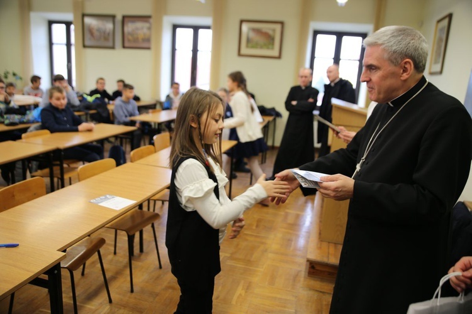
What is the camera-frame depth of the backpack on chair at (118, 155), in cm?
408.2
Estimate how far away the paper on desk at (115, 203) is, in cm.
218.0
